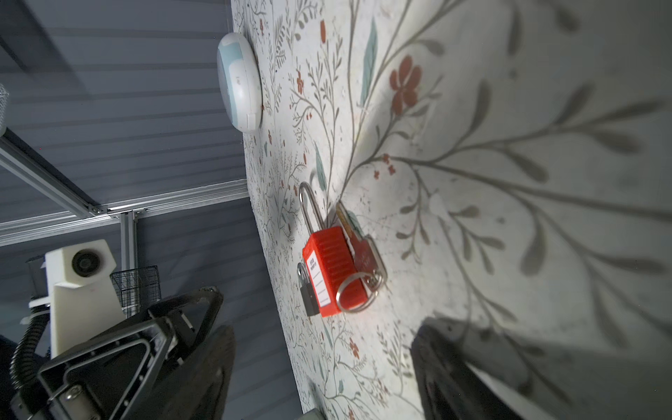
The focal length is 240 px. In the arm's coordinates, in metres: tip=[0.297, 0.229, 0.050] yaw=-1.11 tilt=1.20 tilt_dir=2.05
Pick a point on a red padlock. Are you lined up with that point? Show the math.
Red padlock: pixel (327, 257)
Where the gripper would land, going straight down: (399, 307)
Gap right in the image ≈ -0.044 m
Gap up in the image ≈ -0.001 m
Image right, in the arm's axes = (cos(yaw), sin(yaw)) = (cos(-1.11), sin(-1.11)) = (0.445, -0.896)
Image up, in the arm's axes = (-sin(yaw), cos(yaw)) = (0.896, 0.445)
Move = gap right · image right + gap up · image up = -0.044 · (0.445, -0.896) + (-0.001) · (0.896, 0.445) = (-0.020, 0.039) m
Goal = tip + move = (0.297, 0.229) + (-0.020, 0.039) = (0.277, 0.268) m
Distance to move = √((-0.020)² + 0.039²) = 0.044 m
Lined up (within 0.02 m)? 0.044 ≥ 0.02, so no
